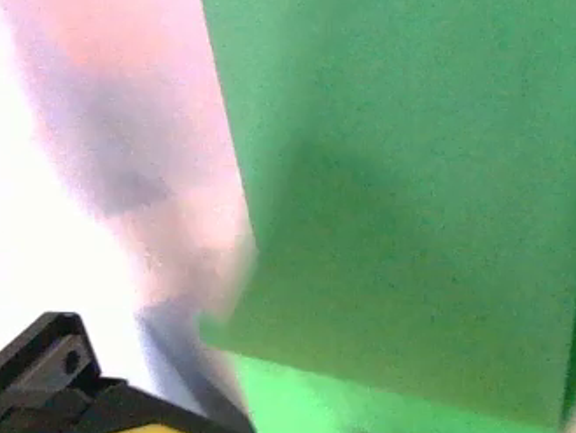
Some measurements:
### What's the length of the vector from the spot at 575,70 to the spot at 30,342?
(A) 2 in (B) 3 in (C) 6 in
C

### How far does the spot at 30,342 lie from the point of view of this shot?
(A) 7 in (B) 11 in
A

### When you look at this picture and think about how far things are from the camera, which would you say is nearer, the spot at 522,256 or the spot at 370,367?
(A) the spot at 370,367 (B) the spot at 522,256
B

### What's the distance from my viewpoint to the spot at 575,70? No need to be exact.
2 in.

